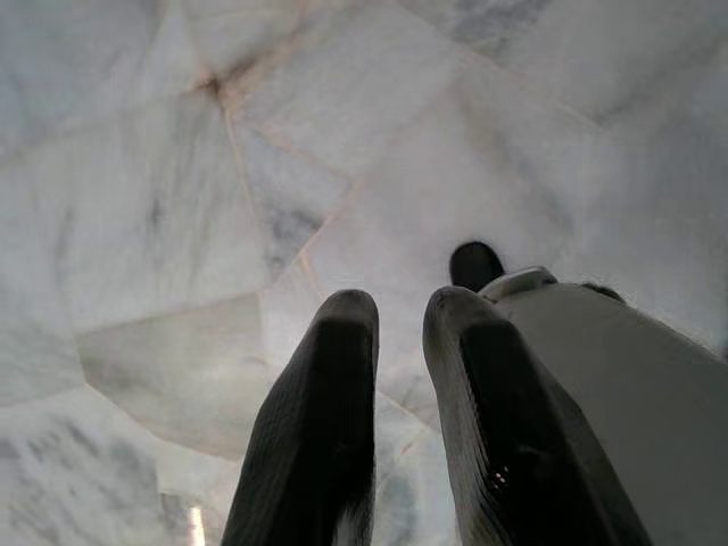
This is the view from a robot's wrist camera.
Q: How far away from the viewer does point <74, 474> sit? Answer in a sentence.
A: Point <74, 474> lies at roughly 0.830 m from the camera.
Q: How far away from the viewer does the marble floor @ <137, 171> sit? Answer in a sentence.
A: The marble floor @ <137, 171> lies at roughly 0.742 m from the camera.
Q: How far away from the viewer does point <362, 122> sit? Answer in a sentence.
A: Point <362, 122> lies at roughly 0.661 m from the camera.
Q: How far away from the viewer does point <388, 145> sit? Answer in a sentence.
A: Point <388, 145> lies at roughly 0.657 m from the camera.
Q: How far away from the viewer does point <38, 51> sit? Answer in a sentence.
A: Point <38, 51> lies at roughly 0.806 m from the camera.
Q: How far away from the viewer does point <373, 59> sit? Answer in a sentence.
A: Point <373, 59> lies at roughly 0.651 m from the camera.
